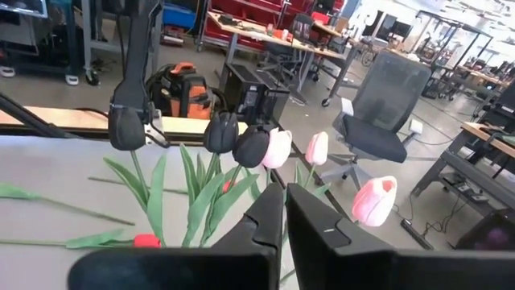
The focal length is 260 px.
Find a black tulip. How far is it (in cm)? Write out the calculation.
Position in the image: (220, 133)
Opposite edges: (221, 113), (221, 153)
Size in the image = 153 − 113 = 40 px
True size ≈ 4.1 cm
Distance = focal length × true size / size in the image = 260 × 4.1 / 40 = 26.6 cm
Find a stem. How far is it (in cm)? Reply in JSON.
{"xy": [86, 212], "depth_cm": 49.1}
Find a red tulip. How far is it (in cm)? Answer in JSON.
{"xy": [142, 238], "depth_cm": 45.5}
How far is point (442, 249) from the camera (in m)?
2.025
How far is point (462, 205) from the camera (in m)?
2.611
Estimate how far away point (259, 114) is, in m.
2.477
